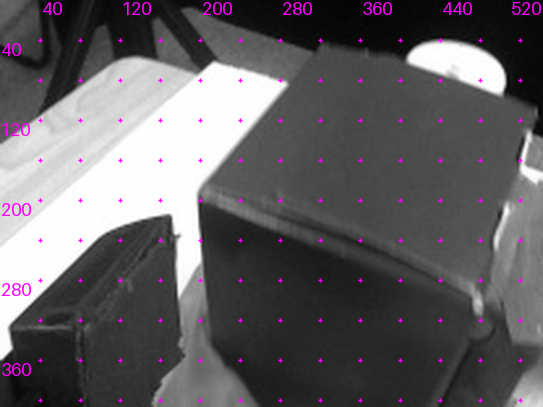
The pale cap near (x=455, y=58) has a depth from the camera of 6.5 inches.
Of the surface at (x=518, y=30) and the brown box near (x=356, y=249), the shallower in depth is the brown box near (x=356, y=249).
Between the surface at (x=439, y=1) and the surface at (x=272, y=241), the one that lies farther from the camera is the surface at (x=439, y=1).
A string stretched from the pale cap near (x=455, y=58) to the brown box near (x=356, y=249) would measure 4.0 inches.
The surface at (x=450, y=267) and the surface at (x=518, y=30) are 48.2 inches apart.
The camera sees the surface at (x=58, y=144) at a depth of 16.5 inches.
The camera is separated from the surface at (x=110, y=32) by 55.8 inches.
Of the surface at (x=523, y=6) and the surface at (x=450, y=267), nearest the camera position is the surface at (x=450, y=267).
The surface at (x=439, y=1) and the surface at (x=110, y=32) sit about 30.3 inches from each other.
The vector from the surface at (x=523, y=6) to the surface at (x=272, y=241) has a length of 47.4 inches.
